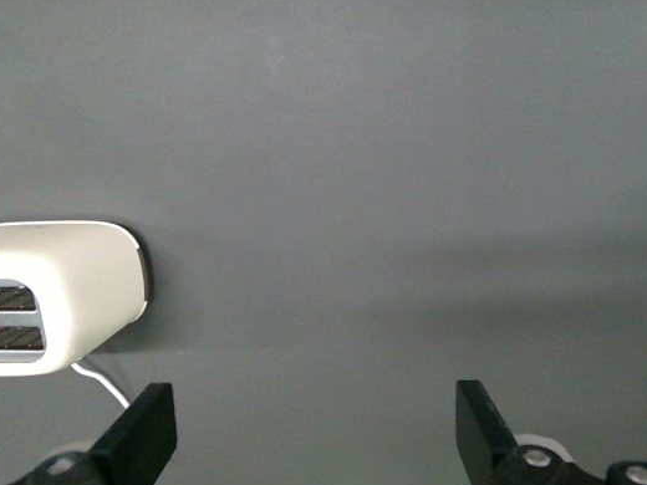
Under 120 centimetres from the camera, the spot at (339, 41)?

yes

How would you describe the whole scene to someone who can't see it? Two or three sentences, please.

Most of the view is a smooth, empty grey surface with some soft shadows. A white toaster is partly cut off by the left edge, and a white cord trails from it. Two dark gripper fingers poke in at the bottom corners.

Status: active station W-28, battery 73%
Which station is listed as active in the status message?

Station W-28

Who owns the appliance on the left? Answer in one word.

Unknown

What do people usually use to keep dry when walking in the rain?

An umbrella or raincoat

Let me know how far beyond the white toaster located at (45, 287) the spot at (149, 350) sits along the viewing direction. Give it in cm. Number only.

18.1

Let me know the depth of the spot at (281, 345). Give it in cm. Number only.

62.0

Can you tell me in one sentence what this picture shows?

A white toaster with a white cord sits at the left on a plain grey surface, with two black gripper fingers reaching in from the bottom.

